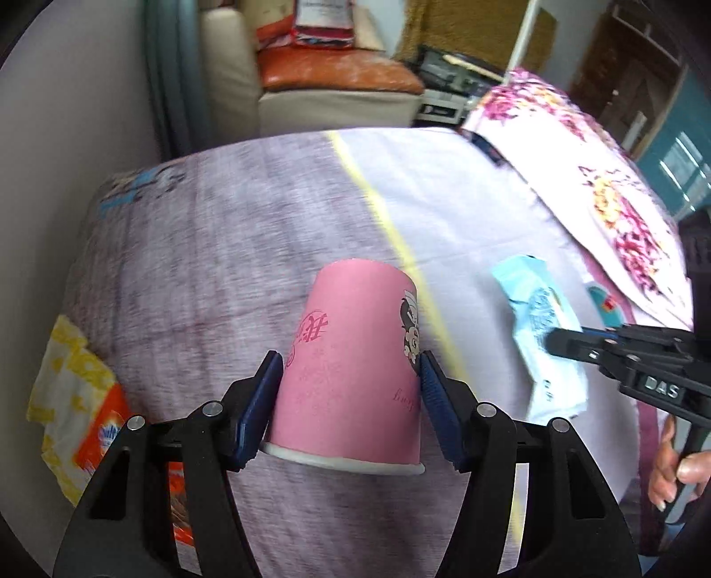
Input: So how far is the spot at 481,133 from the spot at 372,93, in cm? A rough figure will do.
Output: 44
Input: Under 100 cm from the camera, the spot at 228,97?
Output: yep
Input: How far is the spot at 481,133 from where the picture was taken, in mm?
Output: 612
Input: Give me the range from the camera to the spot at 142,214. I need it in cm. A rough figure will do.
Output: 21
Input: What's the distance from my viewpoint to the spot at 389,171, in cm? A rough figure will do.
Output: 29
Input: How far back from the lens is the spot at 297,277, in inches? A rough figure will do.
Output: 8
